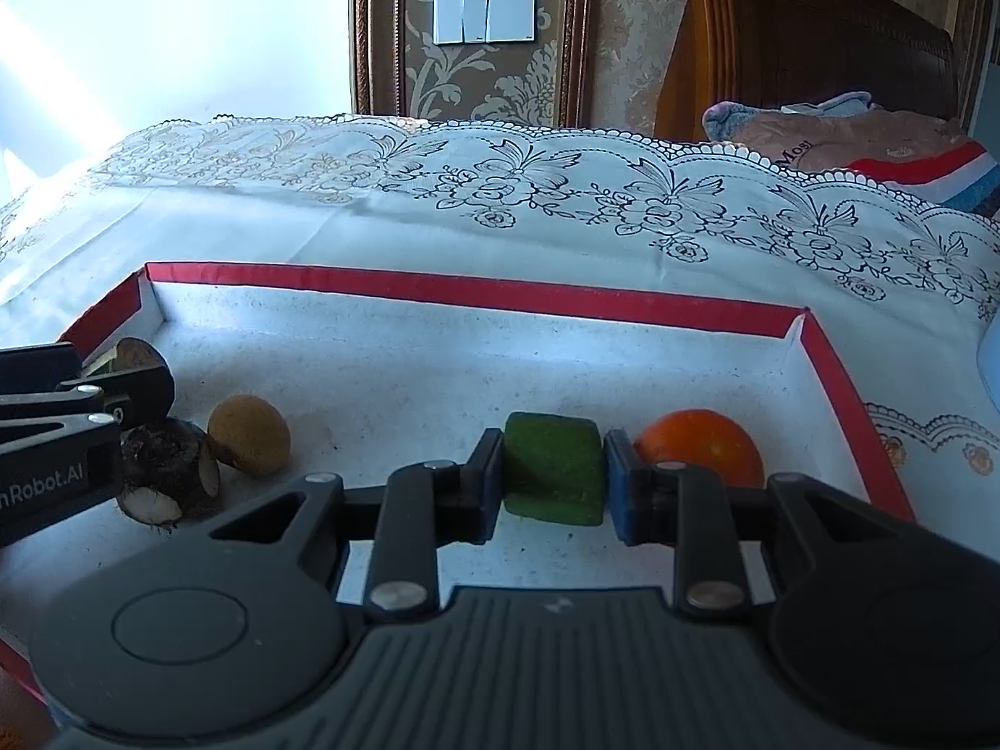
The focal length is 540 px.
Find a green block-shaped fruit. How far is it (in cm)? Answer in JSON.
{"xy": [551, 466], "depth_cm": 12.4}
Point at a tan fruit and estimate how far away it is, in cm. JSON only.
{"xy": [250, 434], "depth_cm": 15.3}
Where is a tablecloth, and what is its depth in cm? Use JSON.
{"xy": [574, 213], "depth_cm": 35.9}
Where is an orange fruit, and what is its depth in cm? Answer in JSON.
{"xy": [700, 444], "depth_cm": 15.2}
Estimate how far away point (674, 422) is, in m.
0.162
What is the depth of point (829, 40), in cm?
116.3
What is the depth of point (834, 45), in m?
1.183
